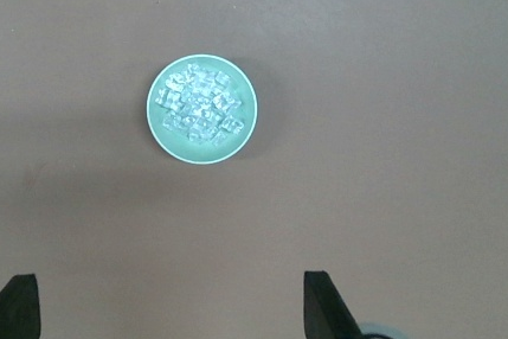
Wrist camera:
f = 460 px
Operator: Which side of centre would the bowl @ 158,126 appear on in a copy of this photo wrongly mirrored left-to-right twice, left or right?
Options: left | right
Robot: left
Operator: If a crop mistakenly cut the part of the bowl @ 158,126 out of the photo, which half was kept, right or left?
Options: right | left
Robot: right
